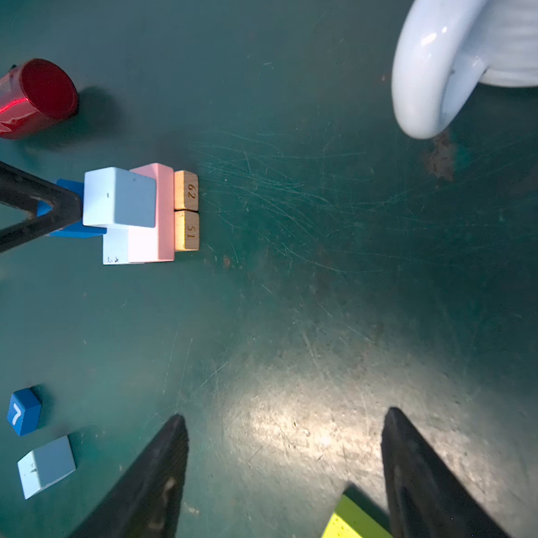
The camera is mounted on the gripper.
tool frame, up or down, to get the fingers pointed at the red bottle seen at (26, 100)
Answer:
up
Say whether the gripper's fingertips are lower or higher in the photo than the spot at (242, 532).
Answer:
higher
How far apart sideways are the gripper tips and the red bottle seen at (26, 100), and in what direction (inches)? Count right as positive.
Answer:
-8.3
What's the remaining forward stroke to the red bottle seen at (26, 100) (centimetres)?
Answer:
23.4
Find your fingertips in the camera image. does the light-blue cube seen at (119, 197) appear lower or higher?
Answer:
higher
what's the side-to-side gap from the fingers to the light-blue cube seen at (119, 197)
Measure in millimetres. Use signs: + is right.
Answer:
-87
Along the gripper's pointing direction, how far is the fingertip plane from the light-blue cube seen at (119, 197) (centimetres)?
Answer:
11.0
